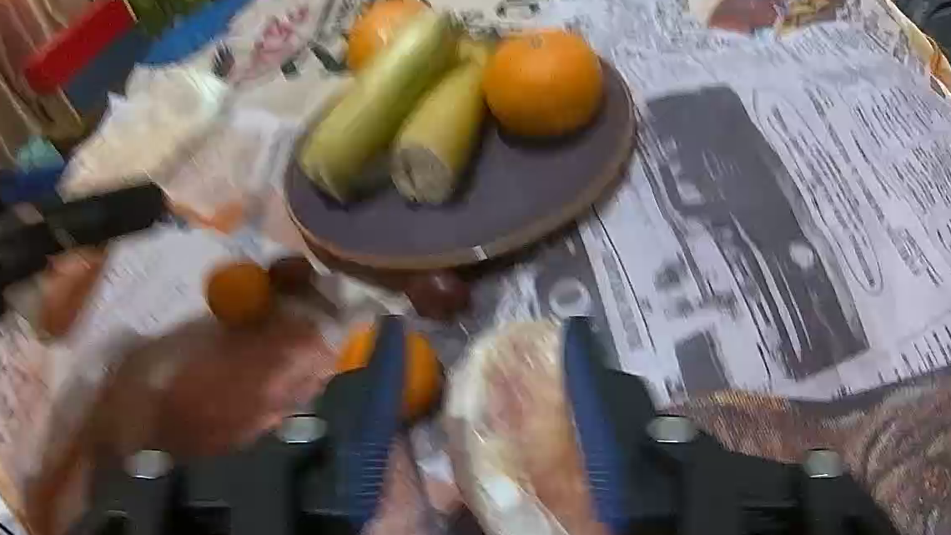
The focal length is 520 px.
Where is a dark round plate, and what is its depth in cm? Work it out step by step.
Location: (520, 191)
Endpoints: (302, 233), (634, 135)
Span in pixels = √((634 - 302)² + (233 - 135)²) = 346 px
Actual span ≈ 16.5 cm
Distance = focal length × actual span / span in pixels = 520 × 16.5 / 346 = 24.8 cm
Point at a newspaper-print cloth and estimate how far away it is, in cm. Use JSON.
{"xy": [812, 259], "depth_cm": 18.9}
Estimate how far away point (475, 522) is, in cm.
14.6
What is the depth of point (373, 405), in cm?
8.7
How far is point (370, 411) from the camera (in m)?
0.09
